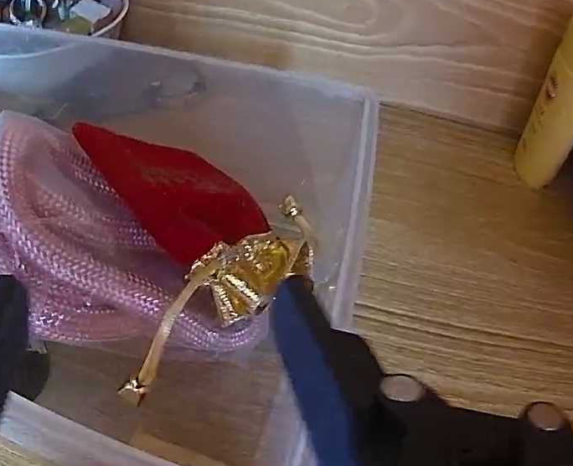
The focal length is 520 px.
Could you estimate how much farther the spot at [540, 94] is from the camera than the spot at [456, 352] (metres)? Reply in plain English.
0.055 meters, approximately.
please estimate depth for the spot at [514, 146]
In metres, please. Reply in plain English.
Looks like 0.321 meters.
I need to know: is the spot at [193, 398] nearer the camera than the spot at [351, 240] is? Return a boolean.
false
